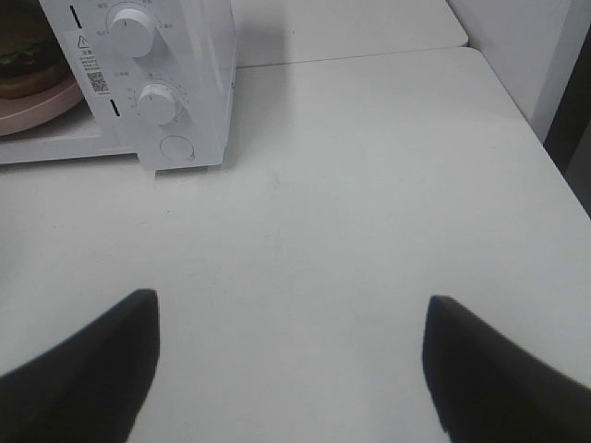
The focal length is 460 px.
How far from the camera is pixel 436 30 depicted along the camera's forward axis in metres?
0.713

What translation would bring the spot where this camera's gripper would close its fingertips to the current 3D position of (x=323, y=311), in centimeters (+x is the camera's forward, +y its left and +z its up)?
(28.7, -2.4, -6.3)

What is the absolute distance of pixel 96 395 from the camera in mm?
81

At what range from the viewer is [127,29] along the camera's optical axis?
390 millimetres

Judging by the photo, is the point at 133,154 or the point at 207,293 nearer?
the point at 207,293

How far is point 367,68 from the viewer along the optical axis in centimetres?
66.3

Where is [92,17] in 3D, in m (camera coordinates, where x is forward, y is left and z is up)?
(0.396, 0.172, 0.159)

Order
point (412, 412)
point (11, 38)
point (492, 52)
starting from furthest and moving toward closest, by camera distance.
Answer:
point (492, 52), point (11, 38), point (412, 412)

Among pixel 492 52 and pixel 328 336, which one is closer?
pixel 328 336

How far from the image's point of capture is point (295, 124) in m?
0.591

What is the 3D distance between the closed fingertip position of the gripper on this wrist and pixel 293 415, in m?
0.263

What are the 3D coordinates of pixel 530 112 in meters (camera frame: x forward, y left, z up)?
(0.567, -0.285, 0.113)

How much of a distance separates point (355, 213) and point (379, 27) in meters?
0.393

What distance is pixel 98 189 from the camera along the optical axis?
53.9cm

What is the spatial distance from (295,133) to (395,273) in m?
0.234

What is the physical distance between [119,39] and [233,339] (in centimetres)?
27.3

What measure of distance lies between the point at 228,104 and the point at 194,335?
0.289 metres

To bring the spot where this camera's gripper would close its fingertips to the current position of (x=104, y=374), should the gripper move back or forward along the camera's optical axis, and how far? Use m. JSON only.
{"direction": "back", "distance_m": 0.036}

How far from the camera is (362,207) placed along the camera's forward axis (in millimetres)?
487

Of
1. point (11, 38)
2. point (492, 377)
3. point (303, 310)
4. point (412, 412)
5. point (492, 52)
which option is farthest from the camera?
point (492, 52)

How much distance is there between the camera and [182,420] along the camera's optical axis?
0.356m

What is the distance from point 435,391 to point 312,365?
0.274m

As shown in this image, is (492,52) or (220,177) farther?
(492,52)

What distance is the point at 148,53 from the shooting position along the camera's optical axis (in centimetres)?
41.9

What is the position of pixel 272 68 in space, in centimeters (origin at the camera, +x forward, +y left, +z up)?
(68.5, 3.4, 20.2)

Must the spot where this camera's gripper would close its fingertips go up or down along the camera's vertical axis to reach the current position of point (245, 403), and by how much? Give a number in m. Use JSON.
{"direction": "down", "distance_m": 0.122}

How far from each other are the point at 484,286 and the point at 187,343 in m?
0.264
